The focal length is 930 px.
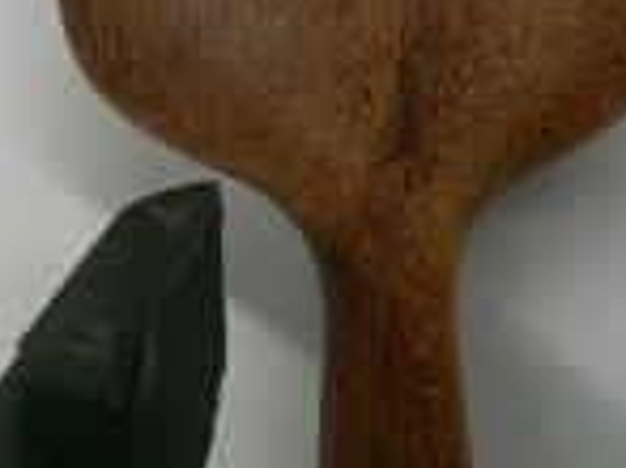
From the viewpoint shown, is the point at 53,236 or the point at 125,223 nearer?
the point at 125,223

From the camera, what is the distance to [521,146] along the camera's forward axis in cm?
11.0

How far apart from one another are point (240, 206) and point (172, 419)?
68 millimetres

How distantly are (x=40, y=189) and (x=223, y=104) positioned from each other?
0.048 m

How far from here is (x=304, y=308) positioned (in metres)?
0.142

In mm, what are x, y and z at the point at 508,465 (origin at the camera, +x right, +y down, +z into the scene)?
(30, 35, 138)

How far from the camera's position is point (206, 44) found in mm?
109

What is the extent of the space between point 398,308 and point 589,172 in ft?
0.163

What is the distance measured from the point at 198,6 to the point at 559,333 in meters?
0.073

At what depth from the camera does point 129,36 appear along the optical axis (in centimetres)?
11.2

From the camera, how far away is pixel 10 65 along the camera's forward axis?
14.8cm

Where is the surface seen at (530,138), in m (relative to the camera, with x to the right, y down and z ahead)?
(0.026, -0.012, 0.110)

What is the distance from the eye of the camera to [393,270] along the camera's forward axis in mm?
111

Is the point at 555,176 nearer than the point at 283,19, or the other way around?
the point at 283,19

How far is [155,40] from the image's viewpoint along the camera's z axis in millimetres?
111

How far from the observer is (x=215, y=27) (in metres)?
0.109

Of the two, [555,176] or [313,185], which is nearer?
[313,185]

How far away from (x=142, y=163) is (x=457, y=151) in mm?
57

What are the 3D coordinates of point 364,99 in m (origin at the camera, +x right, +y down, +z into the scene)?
(0.006, -0.016, 0.107)

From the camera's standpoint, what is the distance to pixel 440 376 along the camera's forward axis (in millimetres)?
112
